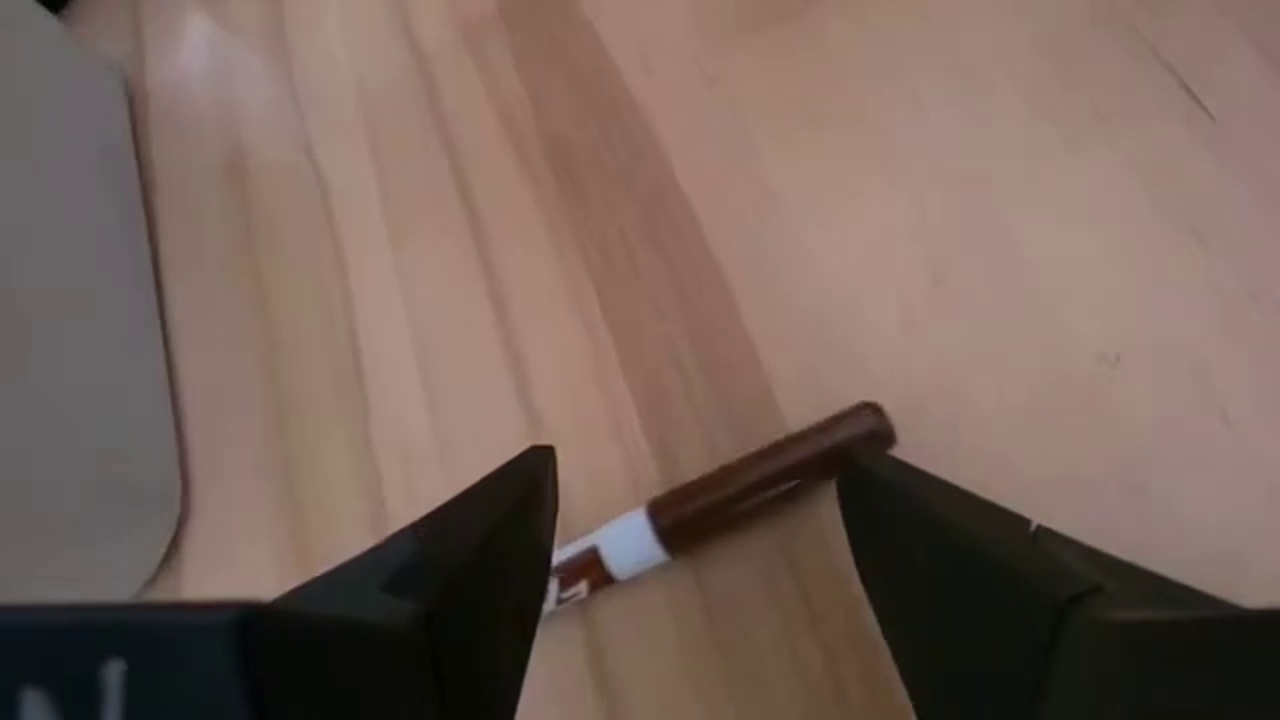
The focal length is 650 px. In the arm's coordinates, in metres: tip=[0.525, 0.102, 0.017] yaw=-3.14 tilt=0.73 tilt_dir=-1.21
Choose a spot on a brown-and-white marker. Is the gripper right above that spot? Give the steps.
Brown-and-white marker: pixel (731, 497)
Spot straight below the gripper: (717, 486)
Error right in the image ≈ 0.003 m
Error up in the image ≈ -0.002 m
Image right, in the arm's axes = (cos(yaw), sin(yaw)) = (cos(-3.14), sin(-3.14)) = (-1.000, -0.002)
Image up, in the arm's axes = (-sin(yaw), cos(yaw)) = (0.002, -1.000)
Move = error right × image right + error up × image up = 0.003 × (-1.000, -0.002) + (-0.002) × (0.002, -1.000) = (-0.003, 0.002) m
New position = tip + move = (0.525, 0.102) + (-0.003, 0.002) = (0.522, 0.104) m
Length of the move = √((-0.003)² + 0.002²) = 0.004 m
Lined up (within 0.02 m)? 0.004 < 0.02, so yes
